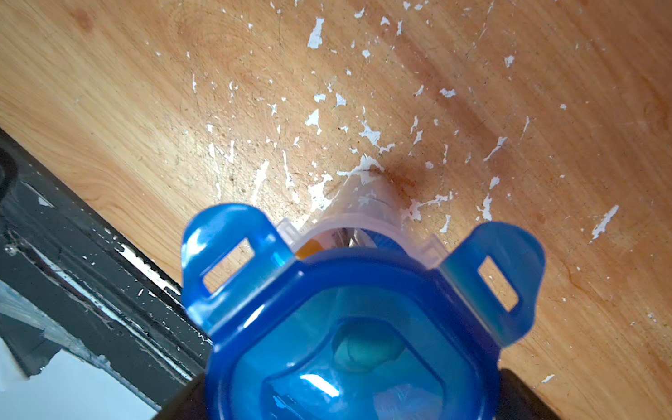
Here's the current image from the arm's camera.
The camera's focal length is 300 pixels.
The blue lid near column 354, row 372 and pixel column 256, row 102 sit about 20.3 cm from each other.
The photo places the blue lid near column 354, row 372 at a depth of 8.5 cm.
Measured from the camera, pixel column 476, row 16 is 20.2 cm away.
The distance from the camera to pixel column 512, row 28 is 20.0 cm.
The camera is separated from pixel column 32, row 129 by 26.6 cm.
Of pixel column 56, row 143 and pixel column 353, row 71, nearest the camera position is pixel column 353, row 71.
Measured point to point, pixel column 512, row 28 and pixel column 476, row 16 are 2.5 cm apart.
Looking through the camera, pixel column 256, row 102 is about 23.6 cm away.
